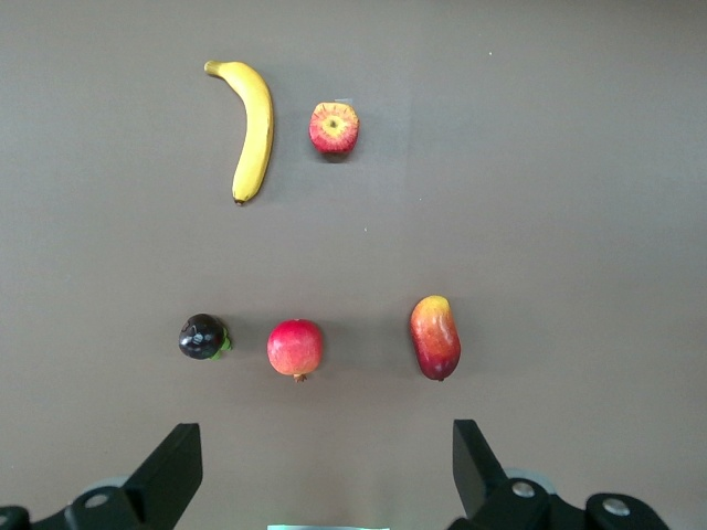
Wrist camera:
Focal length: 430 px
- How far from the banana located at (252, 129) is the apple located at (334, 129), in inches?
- about 4.4 inches
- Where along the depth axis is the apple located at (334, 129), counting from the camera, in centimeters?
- about 53.7 centimeters
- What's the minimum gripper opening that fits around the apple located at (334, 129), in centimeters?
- about 6.3 centimeters
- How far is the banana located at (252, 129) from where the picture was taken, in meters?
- about 0.559 meters
